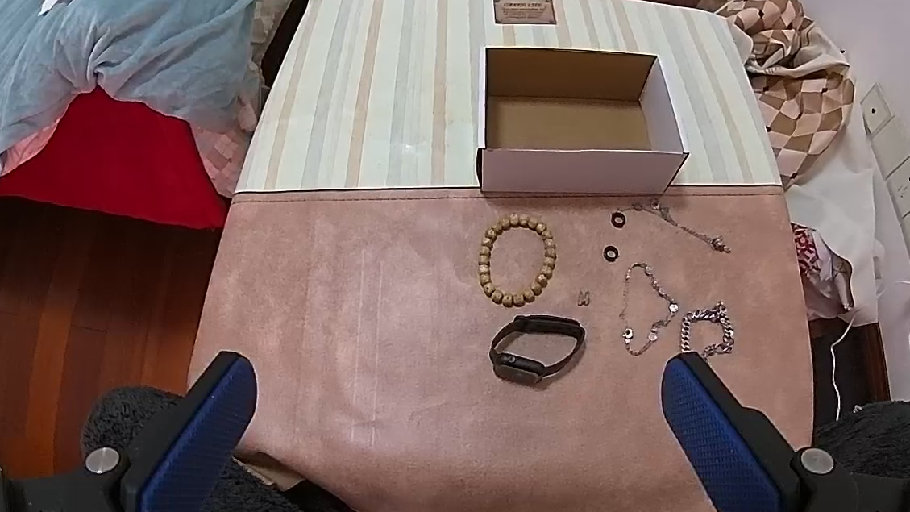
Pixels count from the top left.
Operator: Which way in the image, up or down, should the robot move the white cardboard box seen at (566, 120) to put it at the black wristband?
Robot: down
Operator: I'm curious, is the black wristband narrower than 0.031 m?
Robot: No
